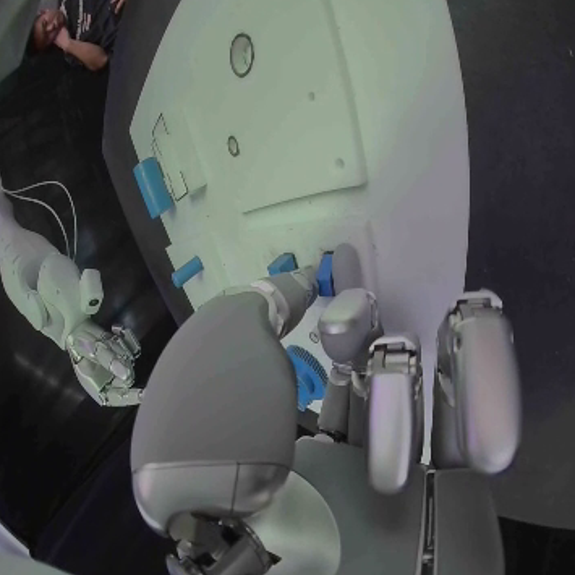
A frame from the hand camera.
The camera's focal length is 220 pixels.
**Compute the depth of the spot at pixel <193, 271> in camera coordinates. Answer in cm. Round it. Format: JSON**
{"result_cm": 26}

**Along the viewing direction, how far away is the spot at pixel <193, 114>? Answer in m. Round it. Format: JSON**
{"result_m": 0.16}

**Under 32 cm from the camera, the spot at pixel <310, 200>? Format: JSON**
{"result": true}

